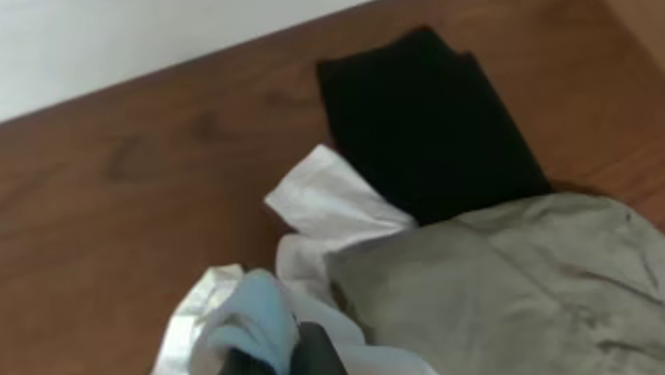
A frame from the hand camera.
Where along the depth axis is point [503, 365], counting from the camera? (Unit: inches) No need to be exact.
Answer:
20
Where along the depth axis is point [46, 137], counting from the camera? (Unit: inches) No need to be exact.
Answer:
25
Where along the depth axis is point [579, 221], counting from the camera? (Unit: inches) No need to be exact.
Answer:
22
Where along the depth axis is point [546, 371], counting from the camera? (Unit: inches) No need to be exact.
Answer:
19
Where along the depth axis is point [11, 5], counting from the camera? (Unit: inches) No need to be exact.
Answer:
20
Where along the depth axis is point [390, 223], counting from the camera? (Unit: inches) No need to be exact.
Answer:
23
